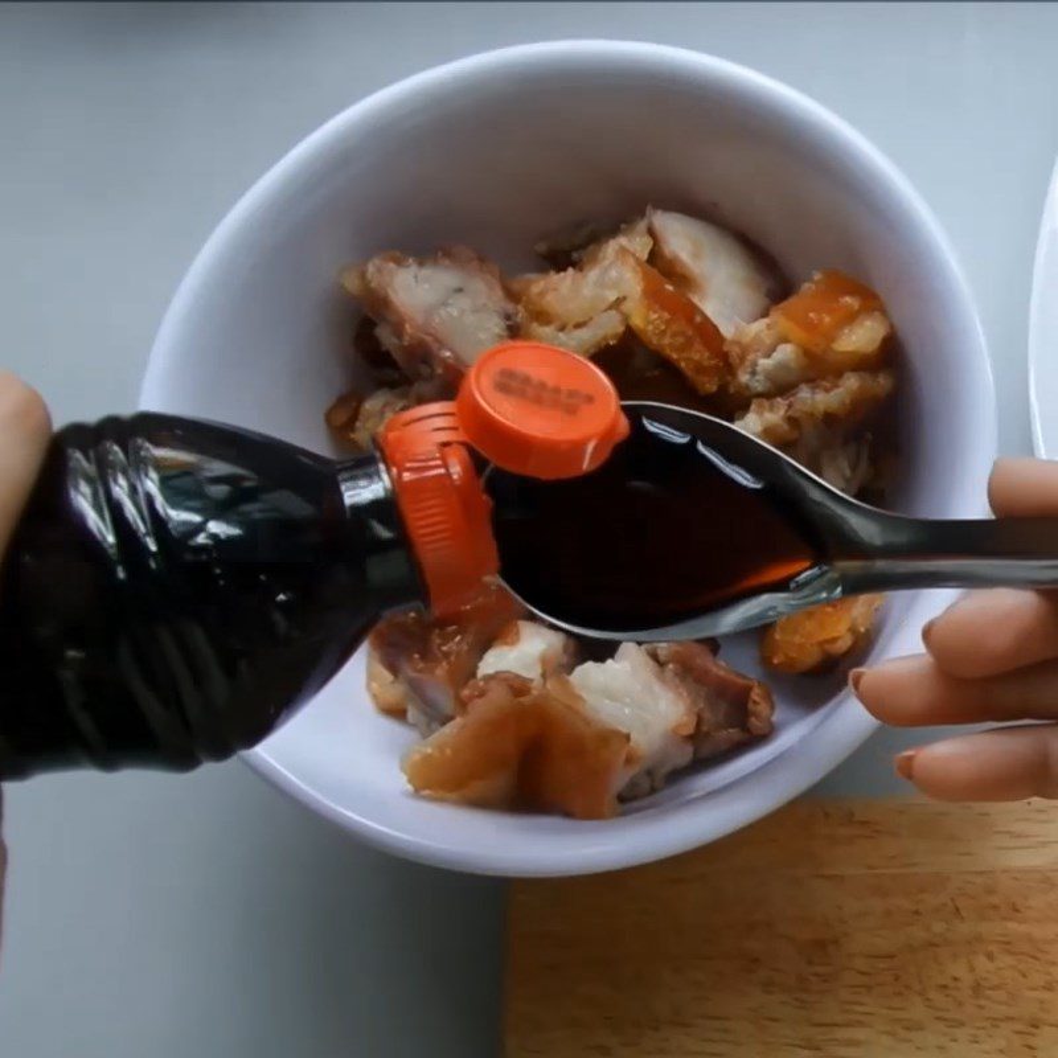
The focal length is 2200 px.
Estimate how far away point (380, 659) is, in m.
0.446
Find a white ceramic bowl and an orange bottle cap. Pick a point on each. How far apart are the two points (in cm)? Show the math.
White ceramic bowl: pixel (500, 200), depth ≈ 48.0 cm
Orange bottle cap: pixel (508, 434), depth ≈ 35.1 cm
Offset in the image plane ≈ 5.7 cm
Depth offset = 48.0 - 35.1 = 12.9 cm
Straight-line distance = sqrt(offset in the image plane^2 + depth offset^2) = sqrt(5.7^2 + 12.9^2) = 14.1 cm
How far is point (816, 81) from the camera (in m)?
0.530
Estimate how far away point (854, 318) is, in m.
0.440
